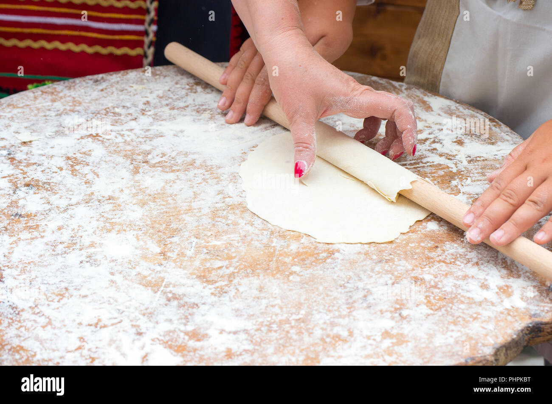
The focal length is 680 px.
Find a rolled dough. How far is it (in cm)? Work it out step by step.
Location: (322, 197)
Endpoints: (239, 171), (408, 227)
Size in pixels = √((408 − 239)² + (227 − 171)²) = 178 px
Real size ≈ 20.0 cm
Depth = focal length × real size / size in pixels = 680 × 20.0 / 178 = 76.4 cm
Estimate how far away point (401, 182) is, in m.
0.752
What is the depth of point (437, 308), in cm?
63.8
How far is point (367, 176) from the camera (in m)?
0.778
